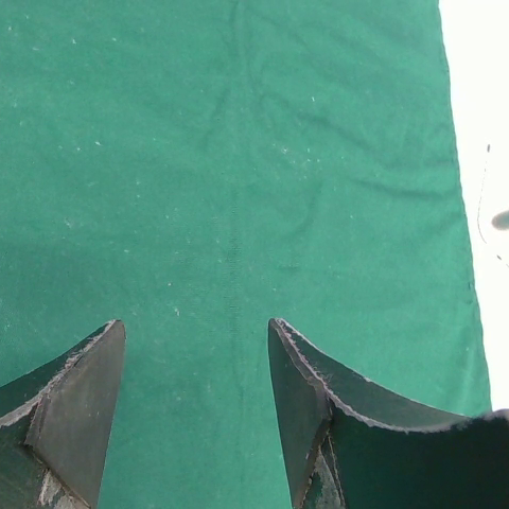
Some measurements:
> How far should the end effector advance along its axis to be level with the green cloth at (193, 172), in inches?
About 5.6 in along the axis.
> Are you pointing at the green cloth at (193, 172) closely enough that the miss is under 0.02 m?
no
